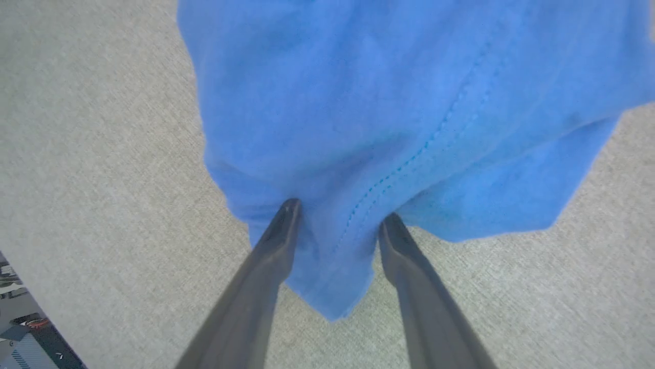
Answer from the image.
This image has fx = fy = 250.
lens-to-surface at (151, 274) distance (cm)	13
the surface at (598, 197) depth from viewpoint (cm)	13
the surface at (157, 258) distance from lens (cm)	13
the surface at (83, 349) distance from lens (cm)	13
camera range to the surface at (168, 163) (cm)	13
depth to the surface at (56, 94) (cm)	15
